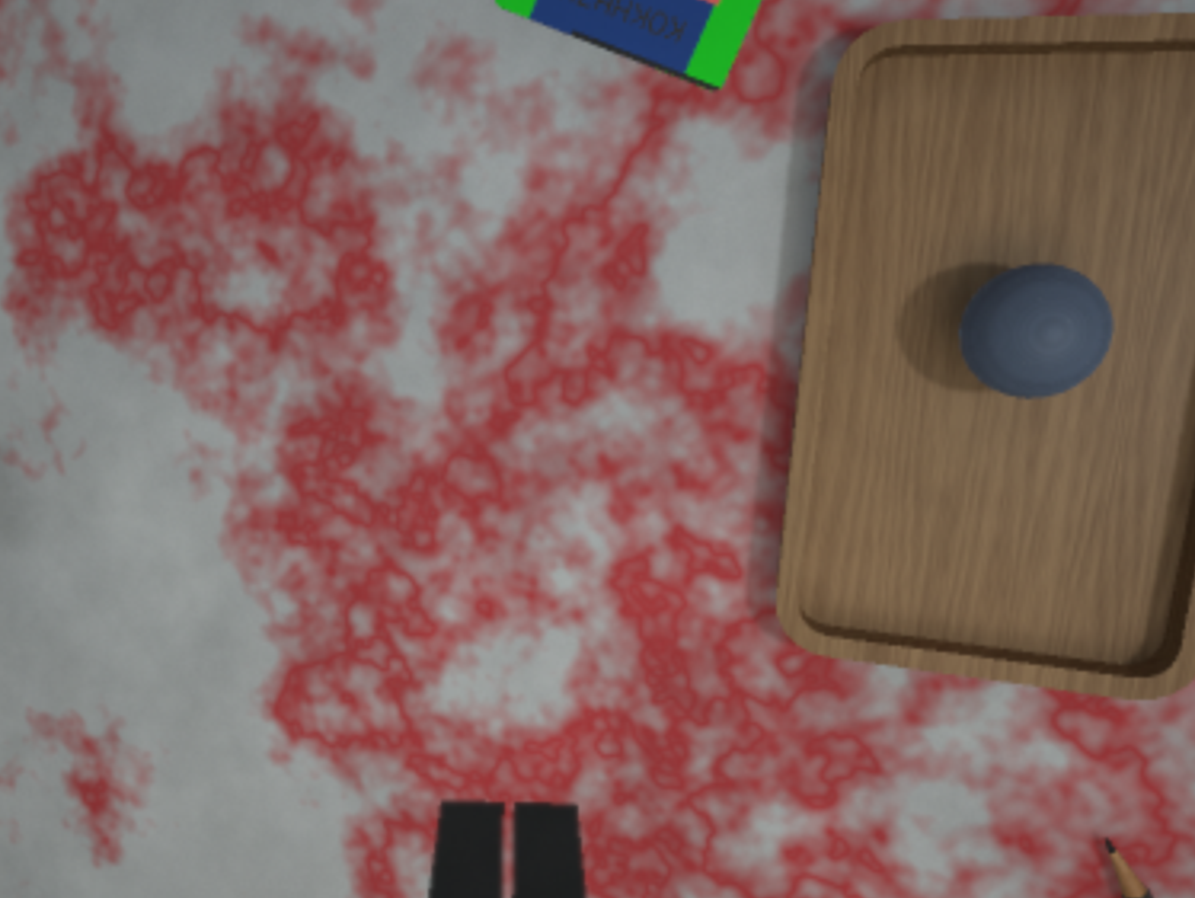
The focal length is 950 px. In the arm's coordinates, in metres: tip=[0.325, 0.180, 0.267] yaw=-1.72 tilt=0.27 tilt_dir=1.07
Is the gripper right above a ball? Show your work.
Ball: pixel (1036, 330)
Going straight down, the gripper lands at: (699, 464)
Offset right in the picture ≈ 0.094 m
Offset up in the picture ≈ 0.049 m
Picture right, in the arm's axes = (cos(yaw), sin(yaw)) = (cos(-1.72), sin(-1.72)) = (-0.149, -0.989)
Picture up, in the arm's axes = (-sin(yaw), cos(yaw)) = (0.989, -0.149)
Move = offset right × picture right + offset up × picture up = 0.094 × (-0.149, -0.989) + 0.049 × (0.989, -0.149) = (0.034, -0.100) m
Target = tip + move = (0.325, 0.180) + (0.034, -0.100) = (0.359, 0.080) m
Length of the move = √(0.034² + (-0.100)²) = 0.106 m
Lined up (within 0.02 m)? 0.106 ≥ 0.02, so no
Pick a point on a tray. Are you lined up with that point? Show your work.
Tray: pixel (1097, 471)
Going straight down, the gripper lands at: (699, 464)
Offset right in the picture ≈ 0.125 m
Offset up in the picture ≈ 0.006 m
Picture right, in the arm's axes = (cos(yaw), sin(yaw)) = (cos(-1.72), sin(-1.72)) = (-0.149, -0.989)
Picture up, in the arm's axes = (-sin(yaw), cos(yaw)) = (0.989, -0.149)
Move = offset right × picture right + offset up × picture up = 0.125 × (-0.149, -0.989) + 0.006 × (0.989, -0.149) = (-0.013, -0.125) m
Target = tip + move = (0.325, 0.180) + (-0.013, -0.125) = (0.312, 0.055) m
Length of the move = √((-0.013)² + (-0.125)²) = 0.126 m
Lined up (within 0.02 m)? 0.126 ≥ 0.02, so no
